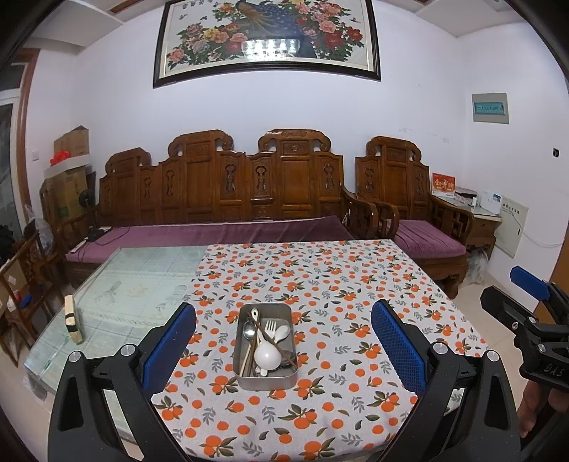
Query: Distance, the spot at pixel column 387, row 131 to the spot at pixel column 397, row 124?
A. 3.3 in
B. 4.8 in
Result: B.
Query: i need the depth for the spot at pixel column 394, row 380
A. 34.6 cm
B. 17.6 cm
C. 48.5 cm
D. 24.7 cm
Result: A.
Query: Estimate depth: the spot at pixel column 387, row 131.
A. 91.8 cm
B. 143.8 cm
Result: B.
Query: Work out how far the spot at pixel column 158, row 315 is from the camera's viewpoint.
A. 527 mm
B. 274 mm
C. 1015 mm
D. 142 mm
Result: A.
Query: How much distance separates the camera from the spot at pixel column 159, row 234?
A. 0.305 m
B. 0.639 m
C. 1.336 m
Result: C.
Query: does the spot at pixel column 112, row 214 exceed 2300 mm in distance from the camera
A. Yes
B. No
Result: B.
